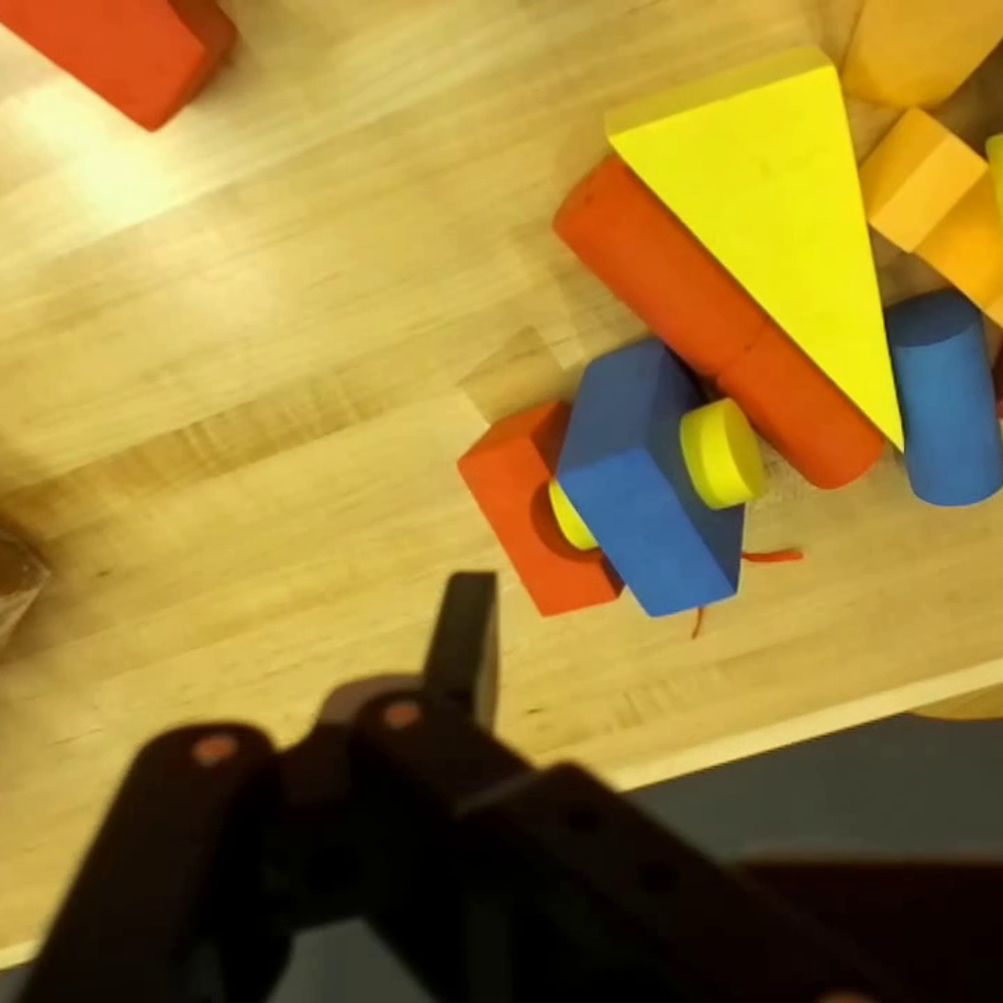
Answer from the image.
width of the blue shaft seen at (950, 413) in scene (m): 0.034
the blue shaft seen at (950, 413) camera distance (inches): 15.1
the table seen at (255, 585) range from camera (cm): 48.0
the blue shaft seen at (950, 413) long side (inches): 3.3
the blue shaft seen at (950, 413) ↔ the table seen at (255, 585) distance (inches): 12.5
